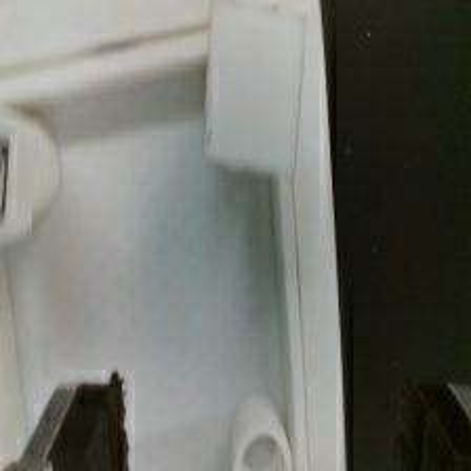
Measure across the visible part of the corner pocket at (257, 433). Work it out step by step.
Actual span ≈ 3.1 cm
Edges: (232, 433), (284, 433)
Span in the image = 284 - 232 = 52 px
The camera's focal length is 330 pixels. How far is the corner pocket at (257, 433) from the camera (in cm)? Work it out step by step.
Depth = focal length · actual span / span in the image = 330 · 3.1 / 52 = 19.7 cm
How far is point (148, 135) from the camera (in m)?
0.189
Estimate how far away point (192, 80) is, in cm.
18.9
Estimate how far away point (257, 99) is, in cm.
11.0
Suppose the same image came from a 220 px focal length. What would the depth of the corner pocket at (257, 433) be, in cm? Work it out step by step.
Depth = focal length · actual span / span in the image = 220 · 3.1 / 52 = 13.1 cm
